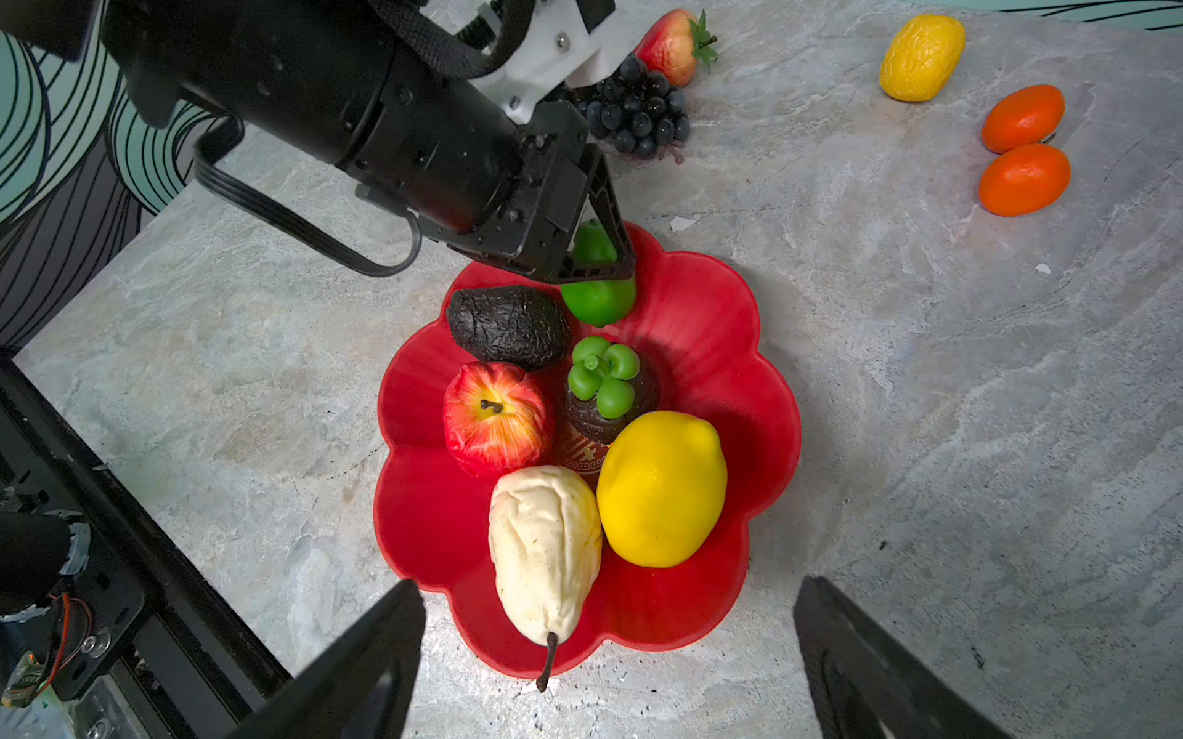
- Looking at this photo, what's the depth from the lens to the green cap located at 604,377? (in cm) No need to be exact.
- Roughly 24 cm.
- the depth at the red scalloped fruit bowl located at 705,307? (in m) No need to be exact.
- Somewhere near 0.27 m.
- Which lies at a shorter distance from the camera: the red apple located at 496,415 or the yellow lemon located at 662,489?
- The yellow lemon is in front.
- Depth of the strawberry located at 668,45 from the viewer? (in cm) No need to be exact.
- Roughly 36 cm from the viewpoint.
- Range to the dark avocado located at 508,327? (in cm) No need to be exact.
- I'd say 26 cm.
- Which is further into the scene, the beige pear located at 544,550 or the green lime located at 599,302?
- Looks like the green lime.
